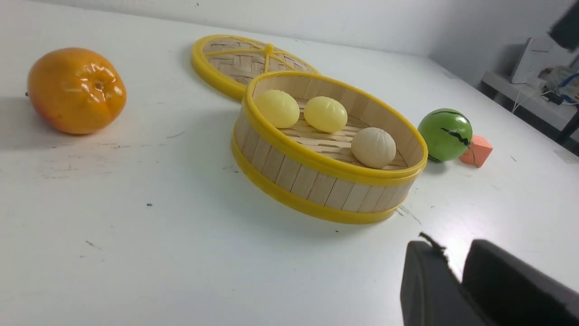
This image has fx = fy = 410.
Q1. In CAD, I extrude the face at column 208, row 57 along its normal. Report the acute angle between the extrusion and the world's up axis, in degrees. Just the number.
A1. 6

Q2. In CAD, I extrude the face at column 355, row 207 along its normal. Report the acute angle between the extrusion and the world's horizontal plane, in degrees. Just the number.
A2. 1

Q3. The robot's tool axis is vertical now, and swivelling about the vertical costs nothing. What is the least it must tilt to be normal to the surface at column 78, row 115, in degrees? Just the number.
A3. 89

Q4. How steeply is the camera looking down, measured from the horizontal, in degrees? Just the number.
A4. 31

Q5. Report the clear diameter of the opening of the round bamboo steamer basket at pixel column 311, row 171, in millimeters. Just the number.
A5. 203

